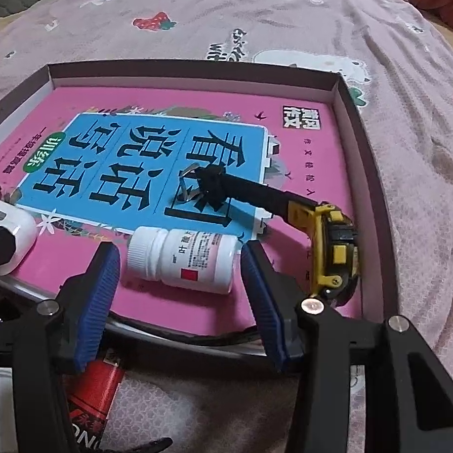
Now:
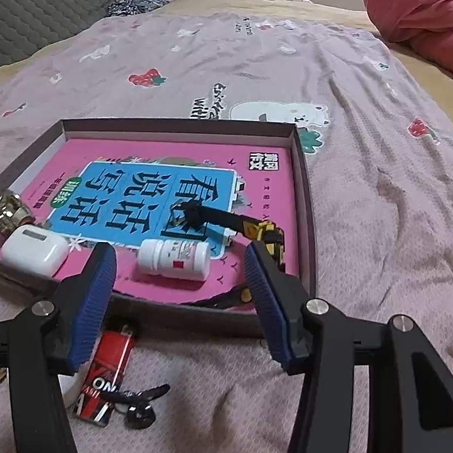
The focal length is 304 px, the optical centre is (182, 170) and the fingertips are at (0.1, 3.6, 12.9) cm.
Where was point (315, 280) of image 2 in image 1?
[395, 291]
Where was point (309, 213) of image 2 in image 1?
[377, 188]
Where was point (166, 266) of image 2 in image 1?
[170, 273]
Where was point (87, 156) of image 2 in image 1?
[75, 106]
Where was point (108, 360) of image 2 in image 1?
[86, 399]
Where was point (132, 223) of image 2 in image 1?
[126, 195]
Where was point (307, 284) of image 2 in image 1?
[376, 294]
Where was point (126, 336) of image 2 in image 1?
[111, 366]
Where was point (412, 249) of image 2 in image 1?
out of view
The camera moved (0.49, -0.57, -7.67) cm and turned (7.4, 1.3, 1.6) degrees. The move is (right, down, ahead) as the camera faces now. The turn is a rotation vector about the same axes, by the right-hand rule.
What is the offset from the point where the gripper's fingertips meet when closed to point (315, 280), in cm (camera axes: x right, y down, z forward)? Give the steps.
In image 1: (395, 291)
Lens distortion: too large to triangulate
Depth ≈ 16.1 cm
Right of the camera ≈ 8.0 cm
Down from the camera ≈ 6.6 cm
Offset = (right, down, depth) − fingertips = (8.0, 6.6, 16.1) − (0.1, 3.6, 12.9) = (7.9, 3.0, 3.2) cm
Between the fingers? no
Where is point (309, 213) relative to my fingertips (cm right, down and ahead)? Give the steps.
In image 1: (377, 188)
Lens distortion: too large to triangulate
Depth ≈ 21.5 cm
Right of the camera ≈ 9.7 cm
Down from the camera ≈ 3.2 cm
Offset = (right, down, depth) − fingertips = (9.7, 3.2, 21.5) − (0.1, 3.6, 12.9) = (9.6, -0.4, 8.6) cm
Between the fingers? no
